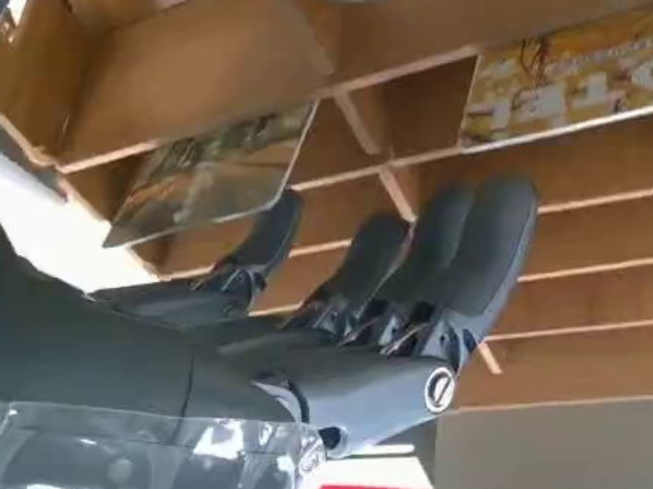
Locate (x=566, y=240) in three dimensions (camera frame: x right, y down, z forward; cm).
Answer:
(6.9, -0.1, 17.9)

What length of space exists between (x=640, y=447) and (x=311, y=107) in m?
0.293

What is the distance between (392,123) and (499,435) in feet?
0.879

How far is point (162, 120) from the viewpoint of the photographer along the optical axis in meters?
0.183

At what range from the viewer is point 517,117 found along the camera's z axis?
11.1cm

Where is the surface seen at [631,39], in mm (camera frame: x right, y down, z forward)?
(56, -37, 111)

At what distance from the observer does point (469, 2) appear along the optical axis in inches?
5.48

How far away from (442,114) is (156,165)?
0.078m

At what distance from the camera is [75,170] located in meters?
0.201

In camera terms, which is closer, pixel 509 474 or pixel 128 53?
pixel 128 53

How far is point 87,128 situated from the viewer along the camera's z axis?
0.201 meters

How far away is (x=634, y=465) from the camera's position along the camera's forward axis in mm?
339

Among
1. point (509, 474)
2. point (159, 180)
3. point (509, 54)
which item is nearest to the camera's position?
point (509, 54)

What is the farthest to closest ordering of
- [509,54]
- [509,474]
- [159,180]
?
1. [509,474]
2. [159,180]
3. [509,54]

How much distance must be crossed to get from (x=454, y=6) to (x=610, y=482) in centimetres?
29.7

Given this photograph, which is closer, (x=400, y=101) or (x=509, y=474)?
(x=400, y=101)

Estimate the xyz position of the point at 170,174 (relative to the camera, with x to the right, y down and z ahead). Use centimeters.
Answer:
(-4.0, -1.8, 17.2)

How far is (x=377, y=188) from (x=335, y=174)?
2.5cm

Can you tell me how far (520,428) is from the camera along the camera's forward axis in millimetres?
375

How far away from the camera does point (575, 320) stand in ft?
0.635

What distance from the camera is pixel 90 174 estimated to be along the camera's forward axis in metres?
0.205

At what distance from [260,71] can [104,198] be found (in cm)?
7.2

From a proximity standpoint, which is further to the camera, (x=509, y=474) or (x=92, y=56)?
(x=509, y=474)
